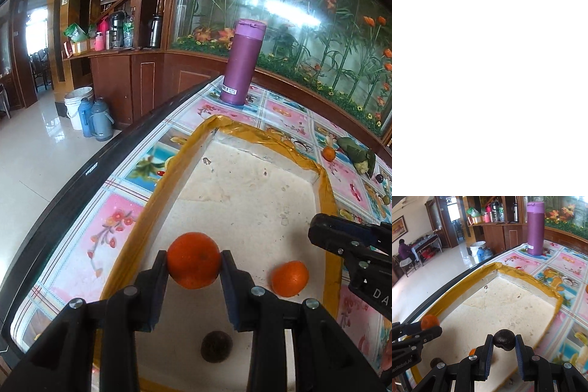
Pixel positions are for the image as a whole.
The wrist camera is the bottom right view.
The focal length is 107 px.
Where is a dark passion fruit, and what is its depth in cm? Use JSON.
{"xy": [504, 340], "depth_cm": 11.3}
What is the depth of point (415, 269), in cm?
241.6
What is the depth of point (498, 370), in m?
0.15
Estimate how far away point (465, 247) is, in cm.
265.4
